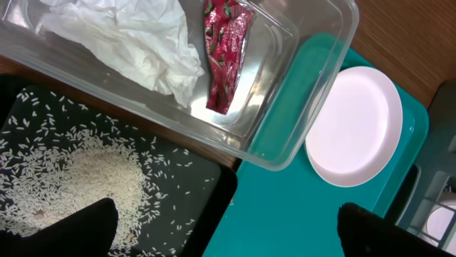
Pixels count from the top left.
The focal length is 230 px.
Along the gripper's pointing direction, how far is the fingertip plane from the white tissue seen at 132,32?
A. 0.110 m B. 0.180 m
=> B
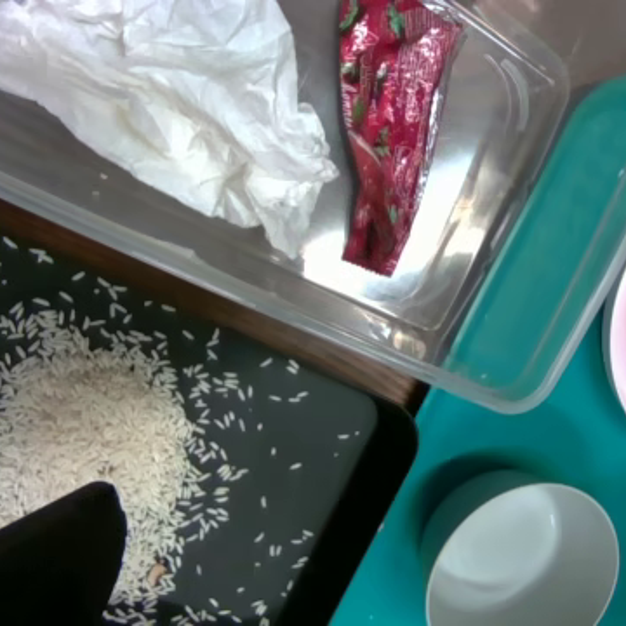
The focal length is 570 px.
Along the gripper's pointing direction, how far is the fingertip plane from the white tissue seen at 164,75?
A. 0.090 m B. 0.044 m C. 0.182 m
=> C
